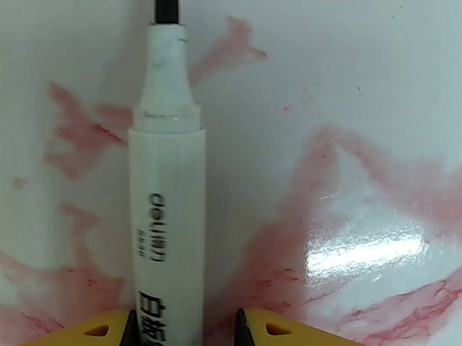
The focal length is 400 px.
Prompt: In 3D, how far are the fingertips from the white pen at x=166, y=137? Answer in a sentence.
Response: The gap between the jaw tips and the white pen at x=166, y=137 is about 49 millimetres.

